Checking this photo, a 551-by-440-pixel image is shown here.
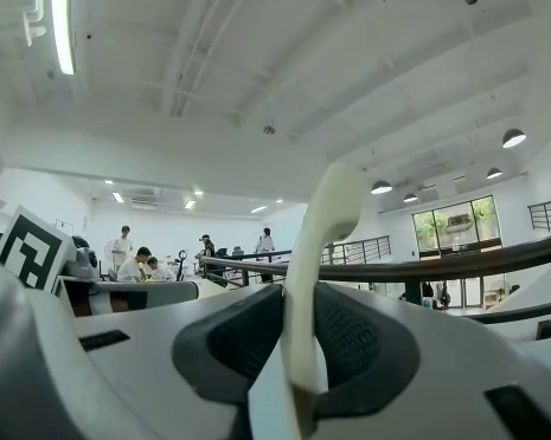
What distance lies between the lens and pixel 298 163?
14.391 ft

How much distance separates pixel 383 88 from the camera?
2415mm

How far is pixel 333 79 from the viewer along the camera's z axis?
2433 millimetres

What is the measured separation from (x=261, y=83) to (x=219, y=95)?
0.784m

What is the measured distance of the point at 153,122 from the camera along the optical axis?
8.820 ft

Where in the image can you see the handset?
(302, 286)

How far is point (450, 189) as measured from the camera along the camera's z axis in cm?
434.4

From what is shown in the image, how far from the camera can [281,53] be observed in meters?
1.965

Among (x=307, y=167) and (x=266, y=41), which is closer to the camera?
(x=266, y=41)

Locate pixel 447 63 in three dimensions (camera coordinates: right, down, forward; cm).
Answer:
(286.5, -263.2, 146.8)

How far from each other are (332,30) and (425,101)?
264.2 centimetres

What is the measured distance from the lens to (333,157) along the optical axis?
477.9cm

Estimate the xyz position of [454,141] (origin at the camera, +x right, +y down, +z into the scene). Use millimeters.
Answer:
(4878, -2052, 3139)

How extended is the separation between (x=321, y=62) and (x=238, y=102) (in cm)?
166.2

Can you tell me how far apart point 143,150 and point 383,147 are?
5.608m

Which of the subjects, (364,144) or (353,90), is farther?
(364,144)

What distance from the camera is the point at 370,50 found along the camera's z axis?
1.738m

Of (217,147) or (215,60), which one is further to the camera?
(217,147)
